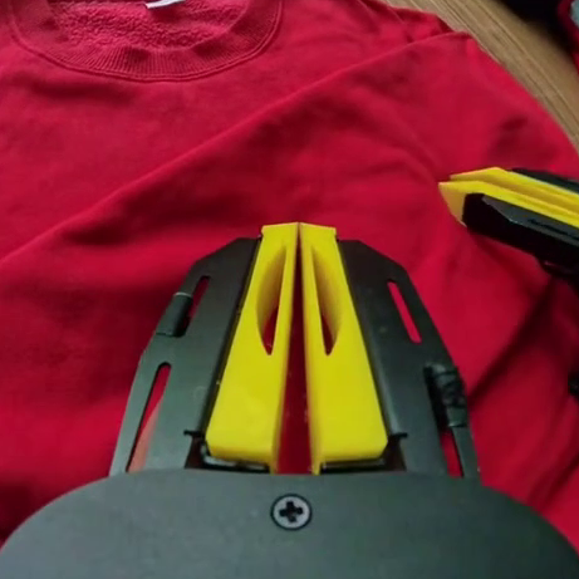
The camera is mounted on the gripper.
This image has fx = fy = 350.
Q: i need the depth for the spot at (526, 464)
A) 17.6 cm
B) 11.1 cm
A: A
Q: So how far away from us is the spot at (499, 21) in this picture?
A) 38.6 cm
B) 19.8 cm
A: A
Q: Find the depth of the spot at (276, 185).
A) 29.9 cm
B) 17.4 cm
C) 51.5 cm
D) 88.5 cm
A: B
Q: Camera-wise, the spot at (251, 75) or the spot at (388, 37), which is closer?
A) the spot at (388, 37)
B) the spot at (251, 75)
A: B
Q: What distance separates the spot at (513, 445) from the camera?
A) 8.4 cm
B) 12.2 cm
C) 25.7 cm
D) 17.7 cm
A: D
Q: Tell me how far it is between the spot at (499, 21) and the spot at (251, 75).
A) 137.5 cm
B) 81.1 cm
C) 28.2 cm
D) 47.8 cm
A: D
